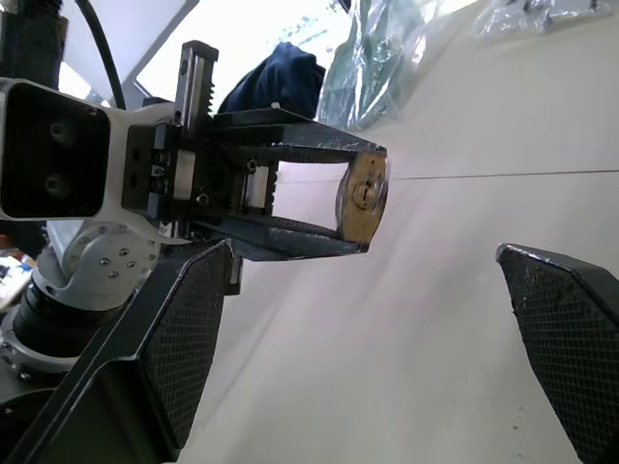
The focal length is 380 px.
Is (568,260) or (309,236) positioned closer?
(568,260)

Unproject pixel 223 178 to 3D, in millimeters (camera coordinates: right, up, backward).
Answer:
(-33, 22, -157)

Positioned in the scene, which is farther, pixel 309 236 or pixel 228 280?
pixel 309 236

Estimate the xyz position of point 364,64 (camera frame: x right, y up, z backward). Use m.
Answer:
(0.074, 0.206, -0.472)

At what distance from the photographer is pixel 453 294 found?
23.7cm

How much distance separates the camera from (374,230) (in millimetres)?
116

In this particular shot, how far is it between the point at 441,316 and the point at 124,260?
7.31 inches

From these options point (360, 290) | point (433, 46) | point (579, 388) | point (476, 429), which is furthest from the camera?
point (433, 46)

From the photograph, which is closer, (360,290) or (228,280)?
(228,280)

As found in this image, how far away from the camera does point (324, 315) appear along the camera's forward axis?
0.308m

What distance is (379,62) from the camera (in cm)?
46.4

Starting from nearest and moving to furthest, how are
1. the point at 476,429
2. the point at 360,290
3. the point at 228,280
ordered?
the point at 228,280 < the point at 476,429 < the point at 360,290

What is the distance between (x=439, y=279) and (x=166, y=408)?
21.9cm

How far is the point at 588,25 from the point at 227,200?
0.358 metres

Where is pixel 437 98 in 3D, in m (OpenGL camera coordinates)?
(0.145, 0.145, -0.415)

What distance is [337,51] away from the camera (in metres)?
0.526

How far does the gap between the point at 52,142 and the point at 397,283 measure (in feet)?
0.731

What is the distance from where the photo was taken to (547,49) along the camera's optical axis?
33.9cm

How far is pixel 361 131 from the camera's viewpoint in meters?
0.487

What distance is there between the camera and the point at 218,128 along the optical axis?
0.471 ft

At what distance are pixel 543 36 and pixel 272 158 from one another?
0.350m

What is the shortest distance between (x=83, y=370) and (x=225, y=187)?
110mm

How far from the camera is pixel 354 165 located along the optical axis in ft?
0.363
